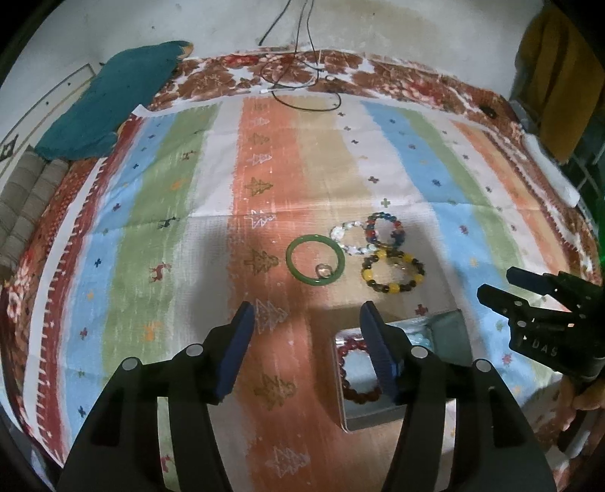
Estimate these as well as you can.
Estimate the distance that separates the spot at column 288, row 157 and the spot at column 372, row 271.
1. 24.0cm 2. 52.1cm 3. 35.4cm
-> 1
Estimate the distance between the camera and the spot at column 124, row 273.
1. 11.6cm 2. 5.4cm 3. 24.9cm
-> 3
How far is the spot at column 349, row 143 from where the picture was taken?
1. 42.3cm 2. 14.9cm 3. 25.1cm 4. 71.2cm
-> 1
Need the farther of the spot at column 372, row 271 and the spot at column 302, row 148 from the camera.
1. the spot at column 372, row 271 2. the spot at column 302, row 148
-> 2
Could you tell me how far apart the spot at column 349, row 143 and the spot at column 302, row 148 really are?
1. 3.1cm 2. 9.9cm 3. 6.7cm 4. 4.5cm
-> 2
